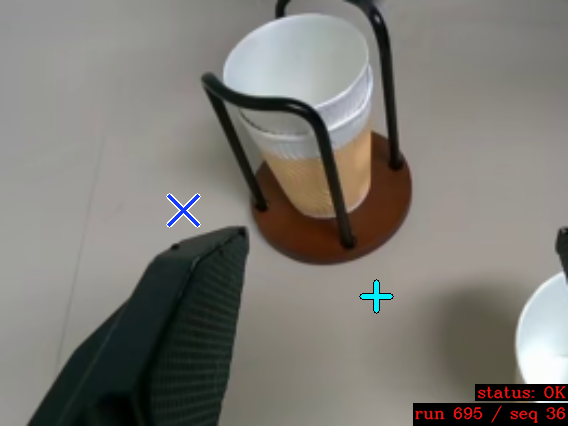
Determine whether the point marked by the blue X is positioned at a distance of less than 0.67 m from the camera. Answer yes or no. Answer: Yes.
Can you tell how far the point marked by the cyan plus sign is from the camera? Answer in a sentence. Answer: It's 0.302 m away.
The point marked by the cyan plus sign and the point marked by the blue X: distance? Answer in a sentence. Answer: I get 0.139 m.
